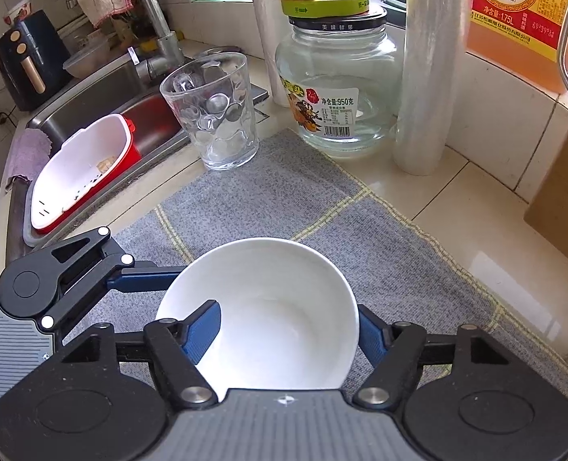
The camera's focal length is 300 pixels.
Taking depth into account, what's the distance between the bowl at 272,317 and pixel 357,151? [millimetres] Leave out the unit.
184
Is the gap between the camera and the bowl at 272,317 smaller than 250 millimeters? Return a boolean.
True
Estimate the real-world distance between the sink at 94,95 and the red-white basket at 81,170. [millimetres] Leave out the unit.
394
Looking at this photo, what's the depth of pixel 94,12? [millimetres] Leave out the unit.
334
In terms of distance from the camera, does the red-white basket at 81,170 exceed pixel 401,55? Return a boolean.
True
What depth would a depth sensor at the camera report for the sink at 94,95? [millimetres] Leave out the unit.
658
Looking at this photo, what's the depth of pixel 49,340? [millimetres] Leave out the unit.
105
